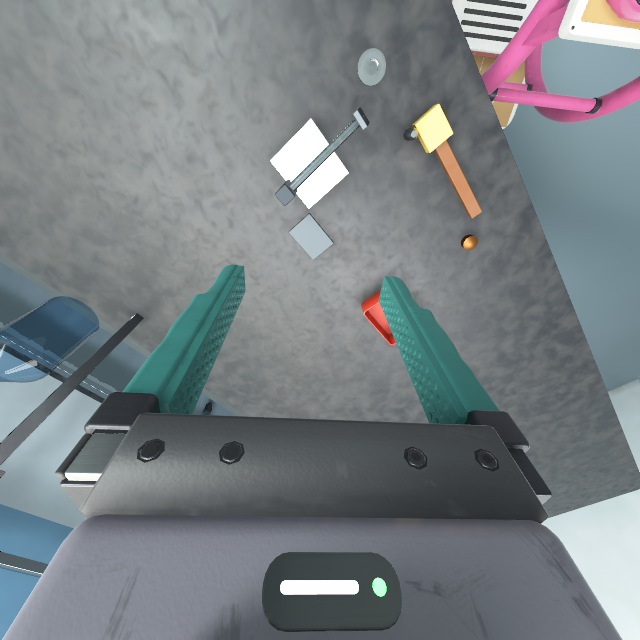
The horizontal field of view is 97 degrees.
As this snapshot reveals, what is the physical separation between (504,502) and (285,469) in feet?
0.134

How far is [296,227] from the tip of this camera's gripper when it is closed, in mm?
560

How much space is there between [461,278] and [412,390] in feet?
1.432

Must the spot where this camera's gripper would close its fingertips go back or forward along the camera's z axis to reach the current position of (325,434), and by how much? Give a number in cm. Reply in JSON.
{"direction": "back", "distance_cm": 10.7}

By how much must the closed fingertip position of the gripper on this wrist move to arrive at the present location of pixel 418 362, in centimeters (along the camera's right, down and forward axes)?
(4.2, 3.8, -5.6)

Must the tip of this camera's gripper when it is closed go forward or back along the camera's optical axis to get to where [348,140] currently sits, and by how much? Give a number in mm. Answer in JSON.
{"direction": "forward", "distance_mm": 435}

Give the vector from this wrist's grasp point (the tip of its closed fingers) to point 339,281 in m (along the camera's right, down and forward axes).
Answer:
(0.057, -0.085, 0.608)

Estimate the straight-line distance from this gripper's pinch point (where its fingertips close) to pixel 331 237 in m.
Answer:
0.576

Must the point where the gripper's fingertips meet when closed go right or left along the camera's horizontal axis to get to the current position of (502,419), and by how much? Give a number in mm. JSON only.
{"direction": "right", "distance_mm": 55}

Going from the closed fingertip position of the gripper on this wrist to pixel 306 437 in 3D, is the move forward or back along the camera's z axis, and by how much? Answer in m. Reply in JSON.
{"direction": "back", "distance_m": 0.108}

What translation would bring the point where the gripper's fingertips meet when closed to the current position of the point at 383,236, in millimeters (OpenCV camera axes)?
(165, -190, 545)

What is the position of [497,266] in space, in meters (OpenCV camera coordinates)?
(0.482, -0.145, 0.762)

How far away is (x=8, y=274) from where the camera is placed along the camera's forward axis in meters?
1.679

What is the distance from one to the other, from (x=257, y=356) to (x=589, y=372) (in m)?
1.146

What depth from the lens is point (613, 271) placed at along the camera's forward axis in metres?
1.759

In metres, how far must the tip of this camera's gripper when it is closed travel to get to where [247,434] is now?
0.118

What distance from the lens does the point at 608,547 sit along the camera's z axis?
5.942ft

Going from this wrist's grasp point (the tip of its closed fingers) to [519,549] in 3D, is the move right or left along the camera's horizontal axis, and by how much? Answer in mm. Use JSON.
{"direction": "right", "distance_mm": 35}

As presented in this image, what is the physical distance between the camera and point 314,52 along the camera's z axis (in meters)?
0.527

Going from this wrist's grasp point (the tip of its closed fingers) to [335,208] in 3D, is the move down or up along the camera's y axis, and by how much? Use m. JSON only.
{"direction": "up", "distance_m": 0.246}
